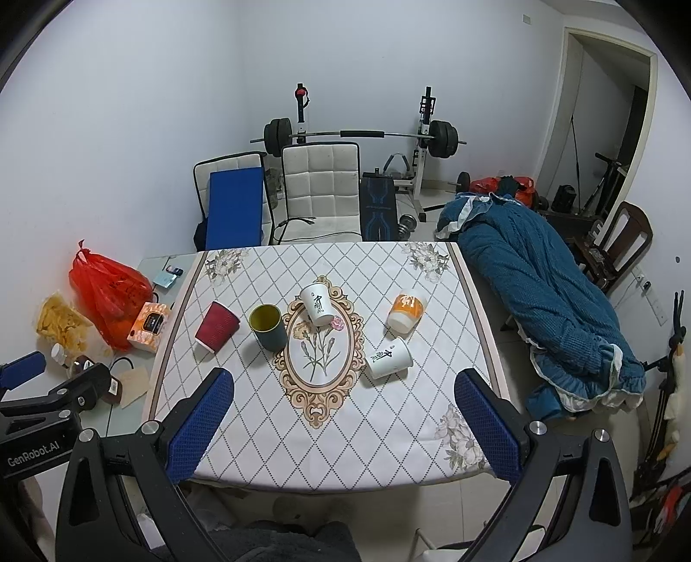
**Question:** What is the depth value of the spot at pixel (374, 217)? Tell me briefly.
**Answer:** The camera is 6.2 ft from the spot at pixel (374, 217).

**Question:** Does the gap between the lens and the spot at pixel (405, 429) exceed 3 ft? Reply YES or NO.
**Answer:** NO

**Question:** Of the spot at pixel (248, 93) and the spot at pixel (414, 296), which is a longer way from the camera? Tell me briefly.
**Answer:** I think the spot at pixel (248, 93).

